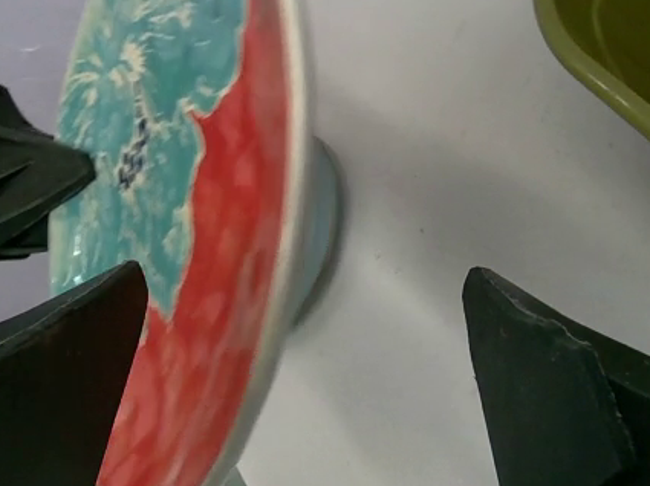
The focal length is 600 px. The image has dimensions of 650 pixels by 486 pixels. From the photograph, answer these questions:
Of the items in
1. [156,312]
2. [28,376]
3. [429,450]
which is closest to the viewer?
[28,376]

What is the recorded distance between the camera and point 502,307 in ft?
0.397

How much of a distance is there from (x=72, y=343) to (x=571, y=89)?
37.9 cm

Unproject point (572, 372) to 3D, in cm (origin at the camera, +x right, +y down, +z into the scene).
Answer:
(3.6, 1.8, 8.6)

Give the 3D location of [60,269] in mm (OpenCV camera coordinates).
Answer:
(-134, 13, 303)

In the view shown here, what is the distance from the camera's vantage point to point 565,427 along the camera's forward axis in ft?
0.293

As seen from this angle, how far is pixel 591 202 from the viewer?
14.60 inches

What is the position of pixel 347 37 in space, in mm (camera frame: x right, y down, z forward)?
(23, -202, 578)

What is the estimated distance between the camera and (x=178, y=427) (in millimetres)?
167

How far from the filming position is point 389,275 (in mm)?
469

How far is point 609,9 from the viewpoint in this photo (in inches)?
10.47

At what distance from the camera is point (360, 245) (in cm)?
49.7

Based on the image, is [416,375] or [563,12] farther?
[416,375]

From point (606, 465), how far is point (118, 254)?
0.226 m

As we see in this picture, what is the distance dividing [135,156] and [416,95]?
0.304m

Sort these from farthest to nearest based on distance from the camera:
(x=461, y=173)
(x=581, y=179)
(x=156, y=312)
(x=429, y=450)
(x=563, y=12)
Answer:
(x=461, y=173) → (x=429, y=450) → (x=581, y=179) → (x=563, y=12) → (x=156, y=312)

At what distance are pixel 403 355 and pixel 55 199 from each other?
26.4 centimetres

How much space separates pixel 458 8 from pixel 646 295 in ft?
0.917

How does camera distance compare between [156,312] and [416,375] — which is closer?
[156,312]

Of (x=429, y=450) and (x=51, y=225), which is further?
(x=429, y=450)

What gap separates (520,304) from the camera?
0.114 metres

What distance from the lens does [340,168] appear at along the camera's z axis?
535 millimetres

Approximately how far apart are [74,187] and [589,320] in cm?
29.3
